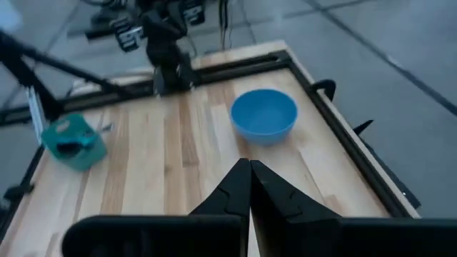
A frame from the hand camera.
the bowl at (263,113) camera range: 592 millimetres
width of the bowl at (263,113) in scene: 148 millimetres
